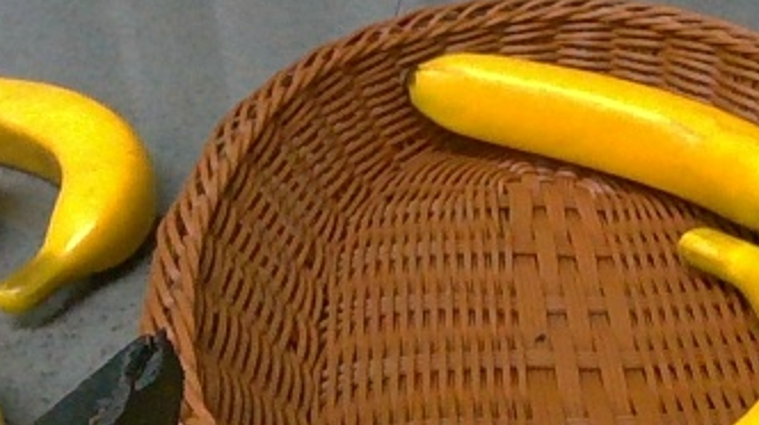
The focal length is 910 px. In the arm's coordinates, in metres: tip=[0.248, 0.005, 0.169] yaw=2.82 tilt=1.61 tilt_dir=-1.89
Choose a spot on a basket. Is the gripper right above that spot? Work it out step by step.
Basket: at (453, 346)
Going straight down, the gripper lands: below the image
Gap right in the image: about -0.010 m
Gap up in the image: about 0.169 m
Image right, in the arm's axes = (cos(yaw), sin(yaw)) = (cos(2.82), sin(2.82)) = (-0.949, 0.316)
Image up, in the arm's axes = (-sin(yaw), cos(yaw)) = (-0.316, -0.949)
Move = gap right * image right + gap up * image up = -0.010 * (-0.949, 0.316) + 0.169 * (-0.316, -0.949) = (-0.044, -0.164) m
New position = tip + move = (0.248, 0.005) + (-0.044, -0.164) = (0.204, -0.159) m
Length of the move = sqrt((-0.044)^2 + (-0.164)^2) = 0.170 m
Lined up (within 0.02 m)? 0.170 >= 0.02, so no
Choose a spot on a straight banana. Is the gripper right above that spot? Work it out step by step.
Straight banana: at (666, 140)
Going straight down, the gripper lands: below the image
Gap right in the image: about 0.076 m
Gap up in the image: about 0.247 m
Image right, in the arm's axes = (cos(yaw), sin(yaw)) = (cos(2.82), sin(2.82)) = (-0.949, 0.316)
Image up, in the arm's axes = (-sin(yaw), cos(yaw)) = (-0.316, -0.949)
Move = gap right * image right + gap up * image up = 0.076 * (-0.949, 0.316) + 0.247 * (-0.316, -0.949) = (-0.150, -0.210) m
New position = tip + move = (0.248, 0.005) + (-0.150, -0.210) = (0.098, -0.205) m
Length of the move = sqrt((-0.150)^2 + (-0.210)^2) = 0.258 m
Lined up (within 0.02 m)? 0.258 >= 0.02, so no
